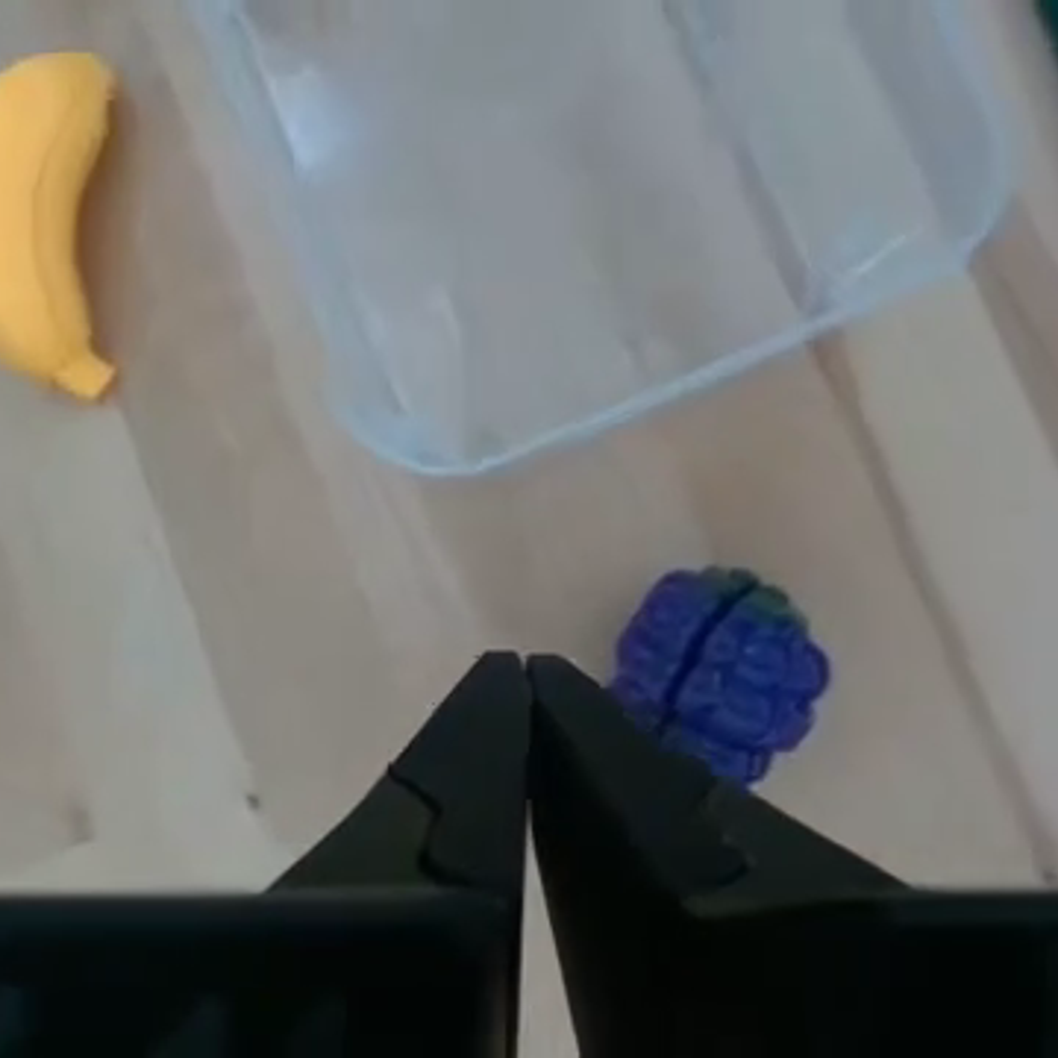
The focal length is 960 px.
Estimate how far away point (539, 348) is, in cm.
26.2
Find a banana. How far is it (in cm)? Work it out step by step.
Pixel: (33, 130)
Opposite edges: (26, 60), (26, 371)
Span in pixels = 371 - 60 = 311 px
Physical span ≈ 8.4 cm
Distance from the camera = focal length · physical span / span in pixels = 960 · 8.4 / 311 = 25.9 cm
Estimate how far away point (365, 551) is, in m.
0.263
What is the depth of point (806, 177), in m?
0.259
